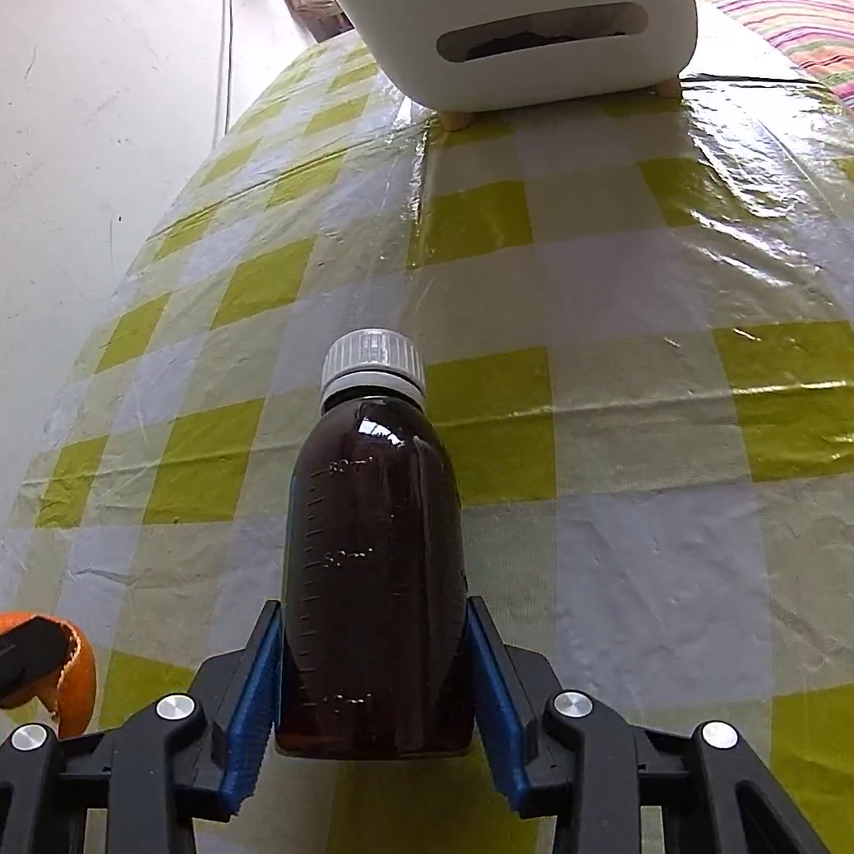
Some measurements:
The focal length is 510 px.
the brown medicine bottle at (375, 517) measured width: 4.0 centimeters
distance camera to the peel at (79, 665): 14.1 centimeters
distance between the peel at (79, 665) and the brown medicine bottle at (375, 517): 11.9 centimeters
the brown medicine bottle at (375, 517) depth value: 10.3 centimeters
